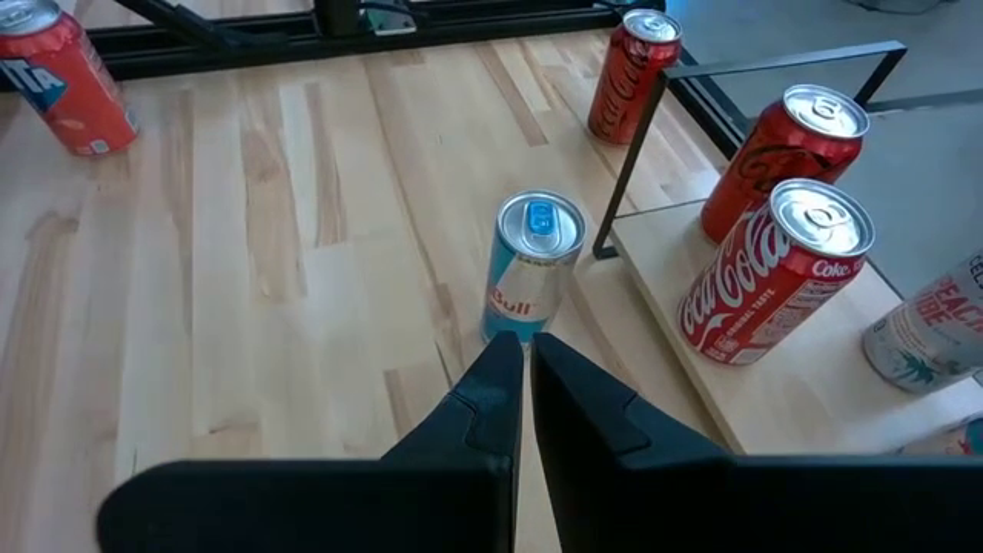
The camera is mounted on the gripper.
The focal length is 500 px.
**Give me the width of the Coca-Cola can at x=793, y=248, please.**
6.3 cm

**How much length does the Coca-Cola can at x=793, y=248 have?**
12.9 cm

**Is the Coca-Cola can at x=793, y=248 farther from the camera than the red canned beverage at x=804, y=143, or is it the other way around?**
The red canned beverage

